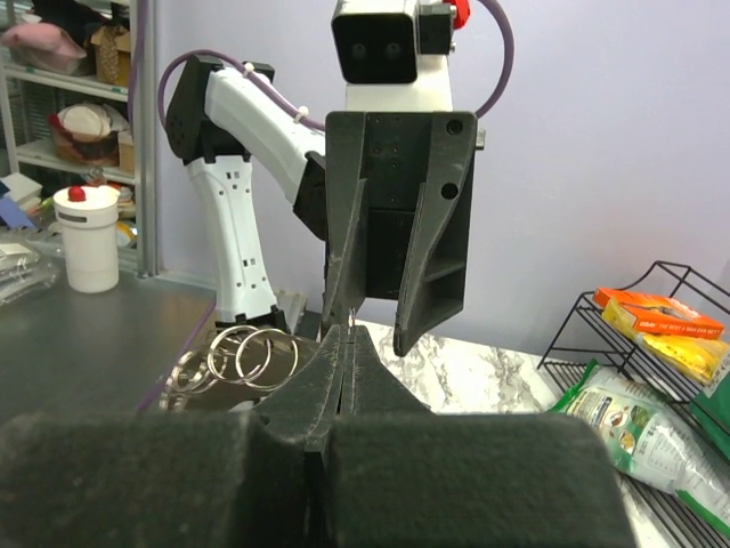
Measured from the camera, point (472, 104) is 27in away.
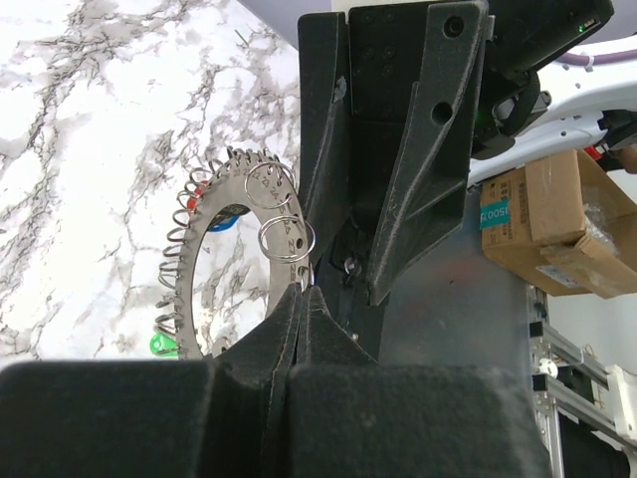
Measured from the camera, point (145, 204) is 16in away.
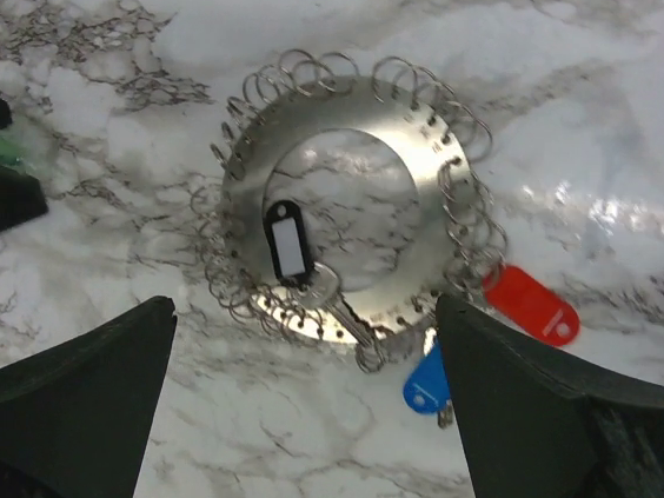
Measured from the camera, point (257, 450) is 11in away.
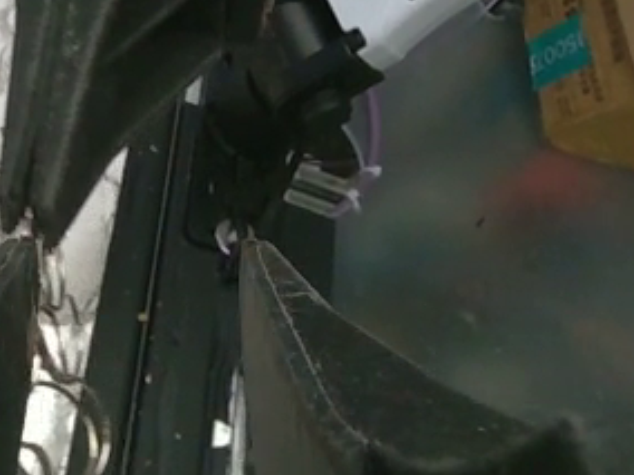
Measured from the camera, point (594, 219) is 32in away.
